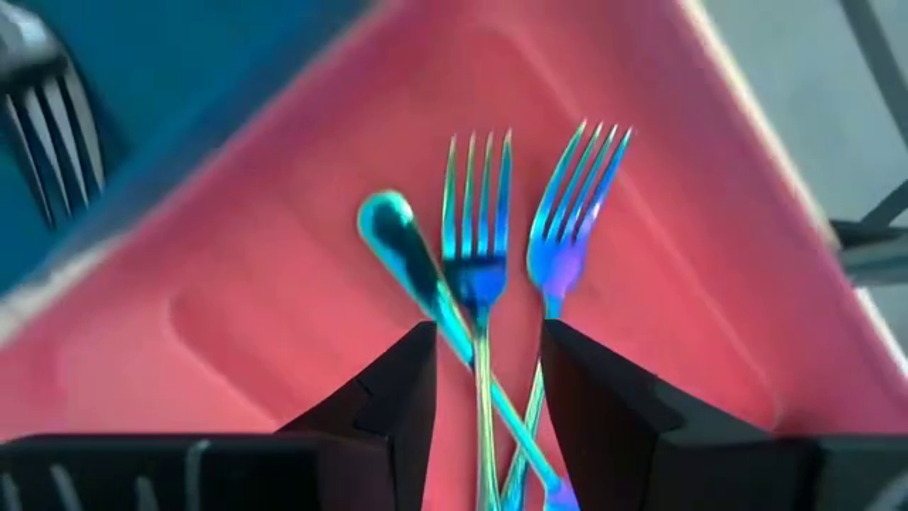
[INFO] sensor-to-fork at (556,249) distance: 18.2 centimetres
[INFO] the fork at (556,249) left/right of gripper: right
